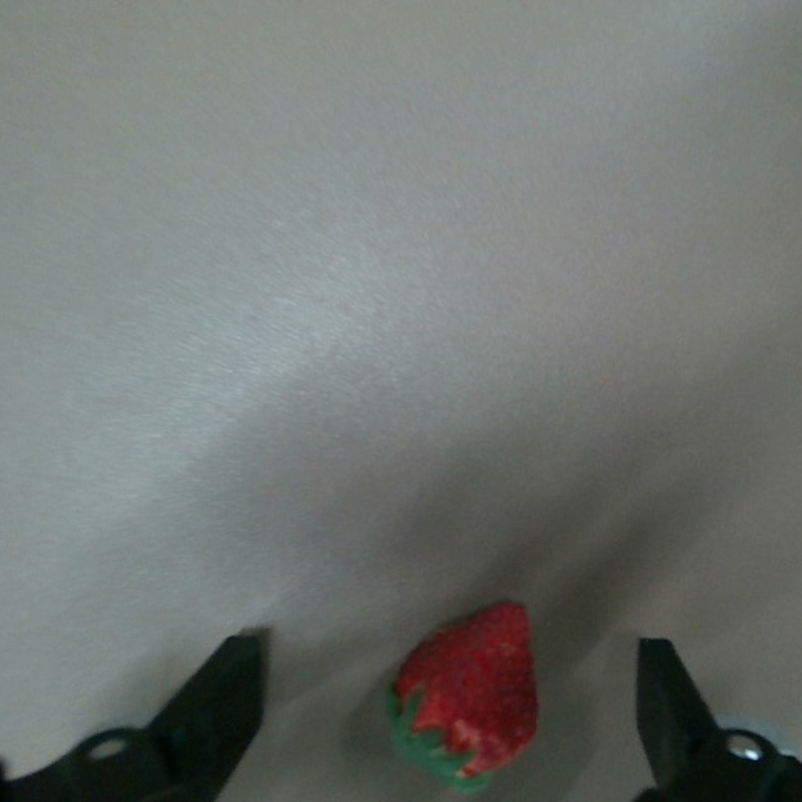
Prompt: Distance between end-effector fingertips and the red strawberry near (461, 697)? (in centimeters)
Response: Around 3.0cm

